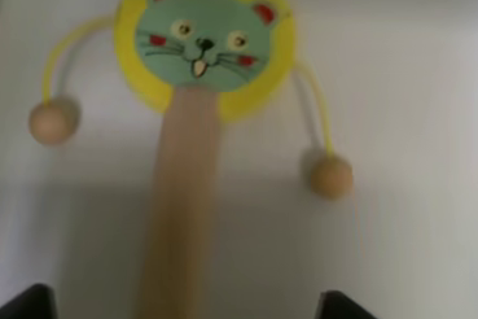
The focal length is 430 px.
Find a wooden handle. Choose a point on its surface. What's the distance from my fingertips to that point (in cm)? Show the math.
Where the fingertips would meet: pixel (185, 294), depth ≈ 9.9 cm
Wooden handle: pixel (176, 224), depth ≈ 11.2 cm
Ahead = object depth - fingertip depth = 11.2 - 9.9 = 1.3 cm
Right of the fingertips ≈ -0.2 cm
Down from the fingertips ≈ -1.4 cm
Total distance = sqrt(ahead^2 + right^2 + down^2) = sqrt(1.3^2 + (-0.2)^2 + (-1.4)^2) = 1.9 cm
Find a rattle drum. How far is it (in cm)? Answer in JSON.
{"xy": [193, 95], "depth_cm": 11.9}
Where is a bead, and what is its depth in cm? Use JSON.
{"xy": [53, 122], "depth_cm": 11.6}
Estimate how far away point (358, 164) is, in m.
0.121
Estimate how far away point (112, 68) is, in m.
0.124
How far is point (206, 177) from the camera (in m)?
0.116
